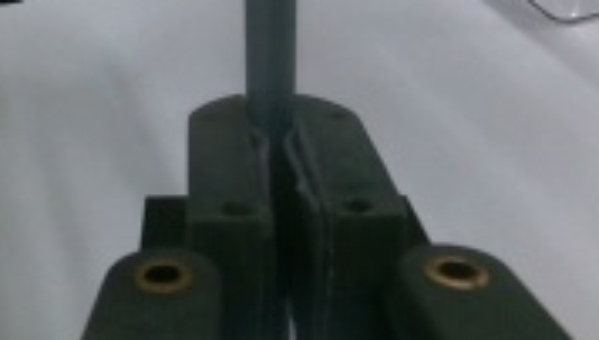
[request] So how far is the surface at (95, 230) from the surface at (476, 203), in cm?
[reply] Approximately 12.2 centimetres
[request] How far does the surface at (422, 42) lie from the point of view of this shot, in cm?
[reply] Approximately 30.7 centimetres
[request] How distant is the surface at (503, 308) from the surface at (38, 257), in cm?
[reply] Approximately 18.5 centimetres
